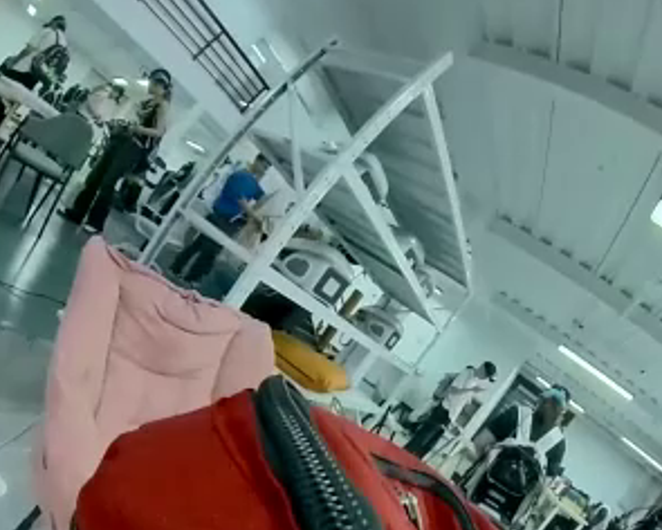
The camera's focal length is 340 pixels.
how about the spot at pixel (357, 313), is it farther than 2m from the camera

yes

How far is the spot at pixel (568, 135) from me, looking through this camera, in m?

2.04

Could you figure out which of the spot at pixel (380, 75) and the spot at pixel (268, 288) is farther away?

spot at pixel (268, 288)

